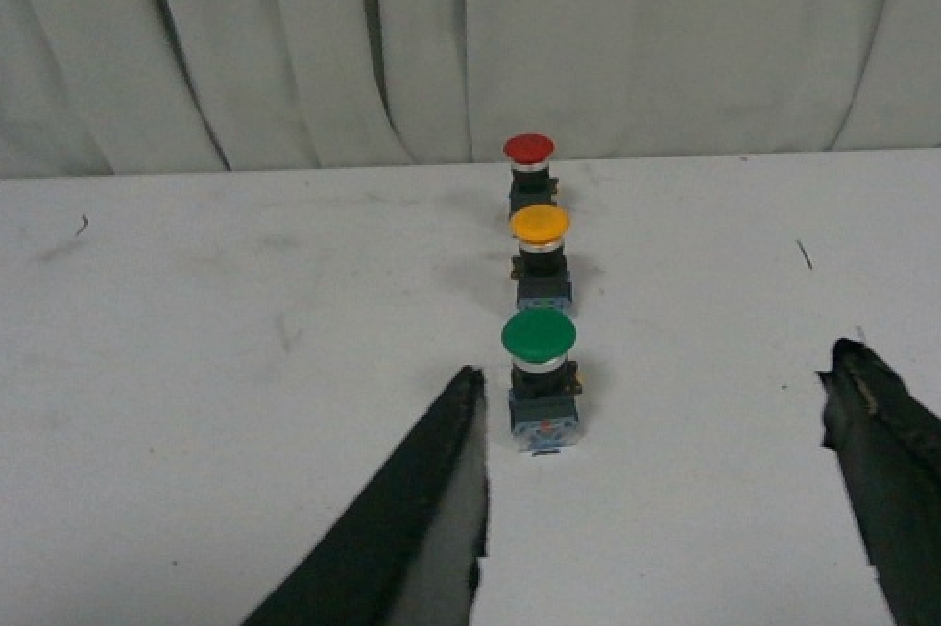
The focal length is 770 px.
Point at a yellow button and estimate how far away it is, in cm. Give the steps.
Location: (542, 223)
Edges: (511, 225), (567, 225)
Size in pixels = 567 − 511 = 56 px
Physical size ≈ 3.5 cm
Distance from the camera = focal length × physical size / size in pixels = 770 × 3.5 / 56 = 48.1 cm
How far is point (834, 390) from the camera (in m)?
0.098
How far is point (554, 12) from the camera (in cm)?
60.7
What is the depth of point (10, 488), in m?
0.406
